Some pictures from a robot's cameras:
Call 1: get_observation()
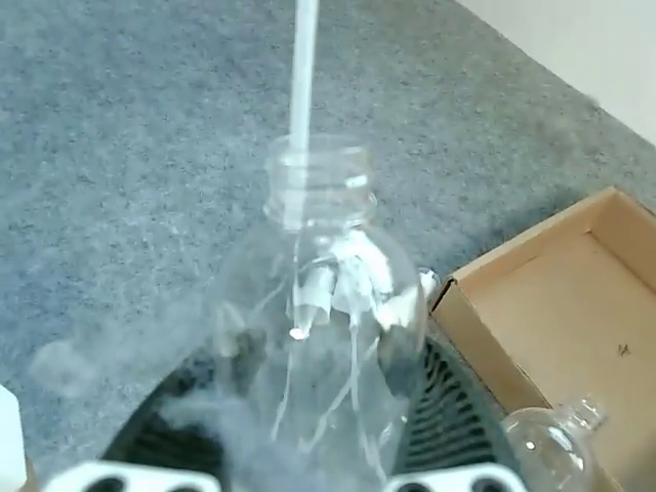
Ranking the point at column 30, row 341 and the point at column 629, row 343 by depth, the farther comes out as the point at column 629, row 343.
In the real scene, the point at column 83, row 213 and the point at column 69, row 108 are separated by 10.1 cm, point to point.
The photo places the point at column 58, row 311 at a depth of 24.6 cm.
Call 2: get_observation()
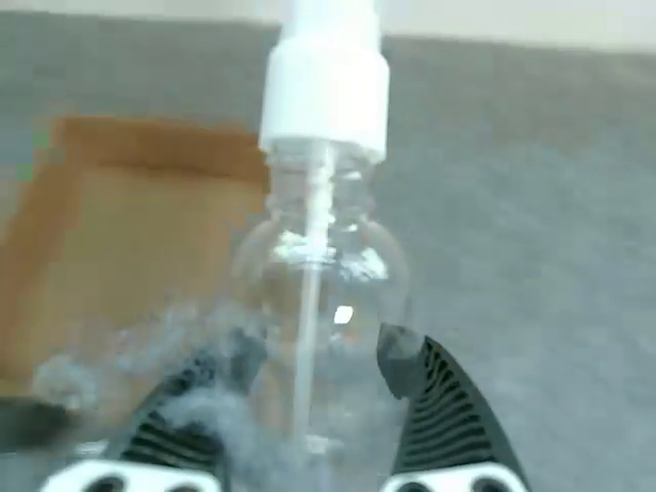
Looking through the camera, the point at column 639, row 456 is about 21.9 cm away.
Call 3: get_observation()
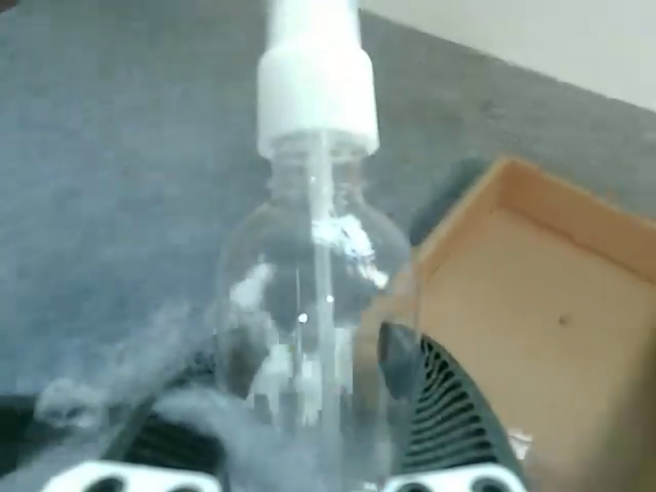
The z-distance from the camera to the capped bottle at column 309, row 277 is 10.7 cm.
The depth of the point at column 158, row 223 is 32.4 cm.
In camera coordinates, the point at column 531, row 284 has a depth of 27.8 cm.
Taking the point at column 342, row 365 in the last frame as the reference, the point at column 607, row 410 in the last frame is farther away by 12.9 cm.
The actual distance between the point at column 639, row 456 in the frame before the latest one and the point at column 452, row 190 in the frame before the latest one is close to 16.9 cm.
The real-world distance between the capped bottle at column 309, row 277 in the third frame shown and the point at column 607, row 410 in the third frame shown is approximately 21.0 cm.
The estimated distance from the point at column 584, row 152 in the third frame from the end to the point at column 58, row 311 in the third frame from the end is 39.4 cm.
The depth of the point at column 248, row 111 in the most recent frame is 37.9 cm.
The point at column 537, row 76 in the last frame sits 38.1 cm from the camera.
